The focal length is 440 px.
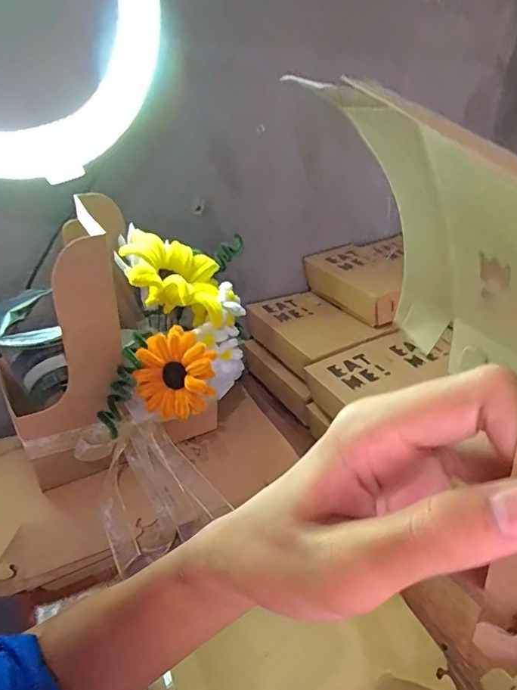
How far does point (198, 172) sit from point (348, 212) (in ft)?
0.765

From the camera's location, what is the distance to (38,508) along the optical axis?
395 millimetres

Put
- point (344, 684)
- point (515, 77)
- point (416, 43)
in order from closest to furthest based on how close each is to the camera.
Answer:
point (344, 684) → point (416, 43) → point (515, 77)

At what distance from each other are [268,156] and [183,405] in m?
0.360

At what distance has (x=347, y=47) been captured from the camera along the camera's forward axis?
60.0 centimetres

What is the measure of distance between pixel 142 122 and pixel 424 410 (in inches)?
16.58

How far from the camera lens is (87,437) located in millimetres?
394

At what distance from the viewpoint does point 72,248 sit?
318mm

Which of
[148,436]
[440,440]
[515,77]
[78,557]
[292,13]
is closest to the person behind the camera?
[440,440]

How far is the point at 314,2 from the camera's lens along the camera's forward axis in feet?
1.753

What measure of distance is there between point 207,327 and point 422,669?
0.319m

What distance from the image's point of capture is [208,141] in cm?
52.4

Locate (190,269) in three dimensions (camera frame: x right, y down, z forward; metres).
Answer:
(-0.061, -0.066, 0.426)

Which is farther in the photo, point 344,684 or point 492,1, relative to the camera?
point 492,1

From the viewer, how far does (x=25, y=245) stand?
467 mm

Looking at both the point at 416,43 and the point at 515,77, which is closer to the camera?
the point at 416,43

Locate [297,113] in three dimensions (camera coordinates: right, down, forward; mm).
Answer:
(50, -277, 586)

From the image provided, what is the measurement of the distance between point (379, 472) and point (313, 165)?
0.567 metres

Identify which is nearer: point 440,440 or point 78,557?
point 440,440

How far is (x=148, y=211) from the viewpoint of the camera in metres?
0.498

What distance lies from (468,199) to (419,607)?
1.100ft

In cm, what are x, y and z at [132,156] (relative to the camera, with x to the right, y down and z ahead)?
(-11.6, -17.1, 45.3)

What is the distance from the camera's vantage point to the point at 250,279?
614 mm
